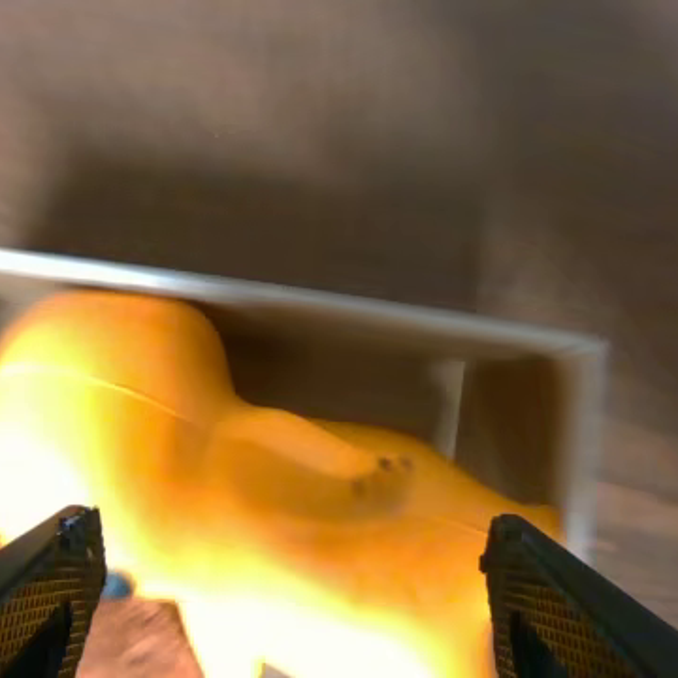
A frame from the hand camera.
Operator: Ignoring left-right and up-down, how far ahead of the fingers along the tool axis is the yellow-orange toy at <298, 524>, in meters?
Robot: 0.030
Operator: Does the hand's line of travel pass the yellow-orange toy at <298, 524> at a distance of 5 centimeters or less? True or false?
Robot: true
